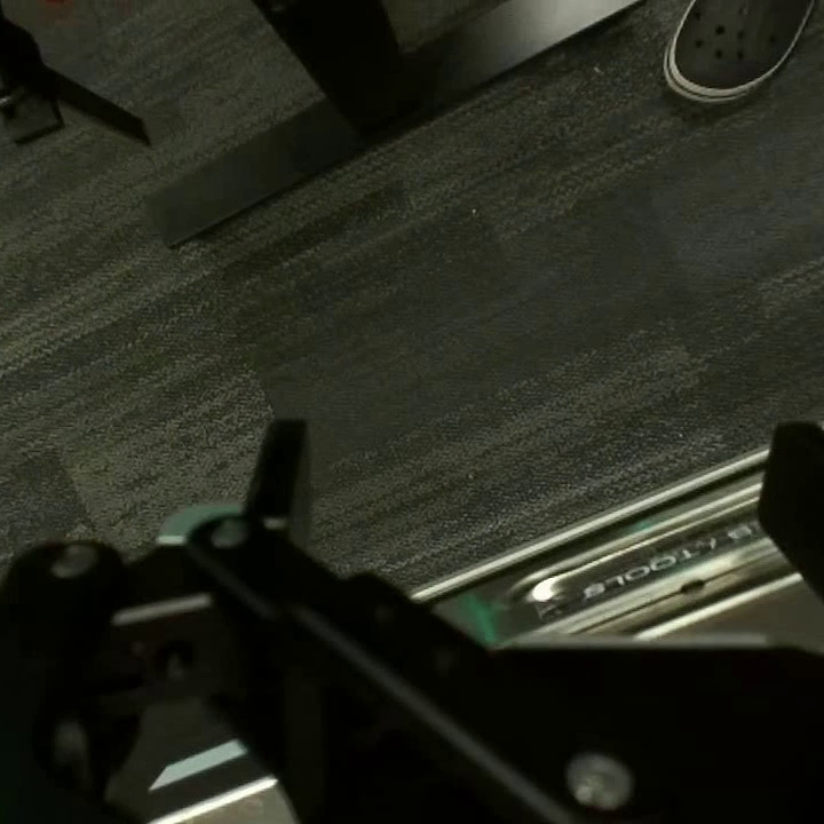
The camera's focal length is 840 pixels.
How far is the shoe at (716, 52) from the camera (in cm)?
86.6
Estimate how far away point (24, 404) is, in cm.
110.5
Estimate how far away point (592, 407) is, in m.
0.991
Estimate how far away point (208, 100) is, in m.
1.027
